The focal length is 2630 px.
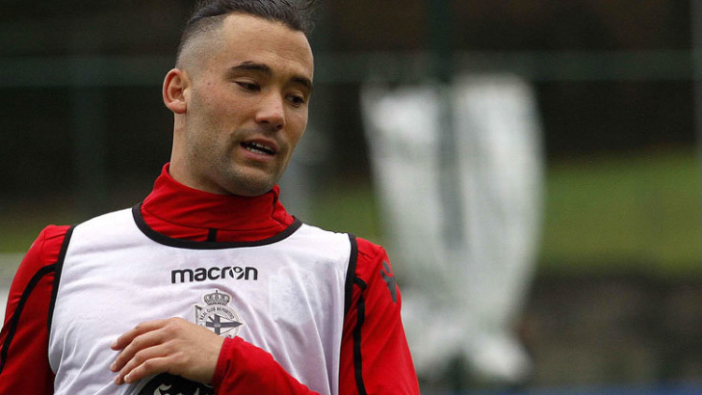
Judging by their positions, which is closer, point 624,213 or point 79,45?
point 624,213

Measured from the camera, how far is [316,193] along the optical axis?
2522cm

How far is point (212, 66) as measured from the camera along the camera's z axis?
473 cm

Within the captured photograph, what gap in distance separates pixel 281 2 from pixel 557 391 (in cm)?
1621

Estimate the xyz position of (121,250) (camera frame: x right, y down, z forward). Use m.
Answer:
(-0.41, 0.10, 4.72)

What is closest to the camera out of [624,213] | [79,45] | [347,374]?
[347,374]

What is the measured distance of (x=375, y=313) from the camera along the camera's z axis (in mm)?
4710

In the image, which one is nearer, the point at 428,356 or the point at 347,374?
the point at 347,374

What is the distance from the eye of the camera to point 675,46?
2982cm

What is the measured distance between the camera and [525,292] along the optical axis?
24351mm

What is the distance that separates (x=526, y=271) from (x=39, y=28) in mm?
13707

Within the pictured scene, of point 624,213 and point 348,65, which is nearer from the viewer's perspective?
point 348,65

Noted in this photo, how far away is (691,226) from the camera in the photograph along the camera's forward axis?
25.7 meters

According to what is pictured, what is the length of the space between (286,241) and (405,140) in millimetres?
15709

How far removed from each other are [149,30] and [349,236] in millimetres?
29813

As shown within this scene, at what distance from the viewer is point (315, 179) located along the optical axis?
25.4m

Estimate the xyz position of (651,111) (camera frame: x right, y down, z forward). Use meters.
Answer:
(3.00, -0.86, 26.22)

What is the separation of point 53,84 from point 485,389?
16.4 feet

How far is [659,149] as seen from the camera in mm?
30237

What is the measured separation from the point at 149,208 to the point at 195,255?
234mm

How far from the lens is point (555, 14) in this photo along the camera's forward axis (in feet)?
113

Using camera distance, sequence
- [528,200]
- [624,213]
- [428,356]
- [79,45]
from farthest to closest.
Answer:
[79,45]
[624,213]
[528,200]
[428,356]

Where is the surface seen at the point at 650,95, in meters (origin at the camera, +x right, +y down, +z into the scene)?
(2.84, -0.96, 24.91)
